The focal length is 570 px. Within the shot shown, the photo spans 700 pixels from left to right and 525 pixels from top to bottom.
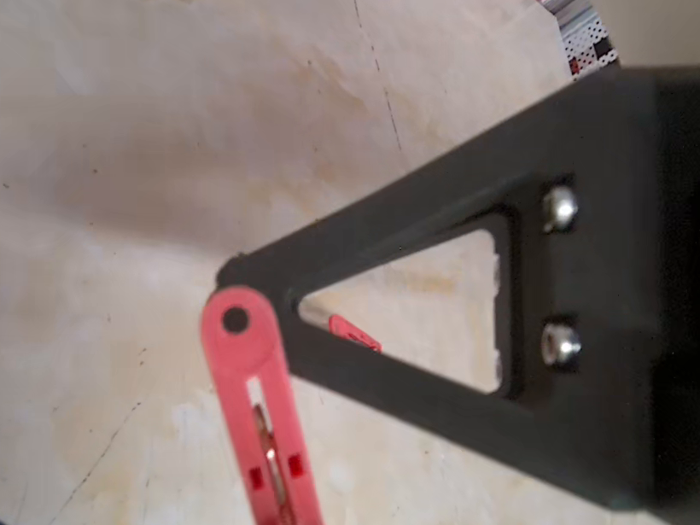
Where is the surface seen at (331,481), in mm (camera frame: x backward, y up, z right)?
(-255, -95, -9)

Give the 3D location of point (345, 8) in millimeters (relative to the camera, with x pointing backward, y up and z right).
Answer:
(-399, 150, -5)

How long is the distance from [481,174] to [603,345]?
0.107ft

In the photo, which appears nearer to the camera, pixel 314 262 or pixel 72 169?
pixel 314 262

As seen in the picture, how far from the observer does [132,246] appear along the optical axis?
0.743ft

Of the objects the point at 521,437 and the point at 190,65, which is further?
the point at 190,65

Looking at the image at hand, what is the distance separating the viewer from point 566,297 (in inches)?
3.76

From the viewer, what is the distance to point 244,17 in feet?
1.064

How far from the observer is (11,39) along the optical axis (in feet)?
0.728

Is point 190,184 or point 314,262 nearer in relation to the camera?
point 314,262

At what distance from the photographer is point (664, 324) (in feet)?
0.291

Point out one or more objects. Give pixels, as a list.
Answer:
- red clothespin (267, 443)

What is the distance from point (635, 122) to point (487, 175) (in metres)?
0.022

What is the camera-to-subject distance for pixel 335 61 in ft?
1.218

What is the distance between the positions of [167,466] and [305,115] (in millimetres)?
199

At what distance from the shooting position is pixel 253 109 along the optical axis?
305mm

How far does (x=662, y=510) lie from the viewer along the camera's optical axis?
0.086m

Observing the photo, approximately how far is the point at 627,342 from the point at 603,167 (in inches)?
1.00
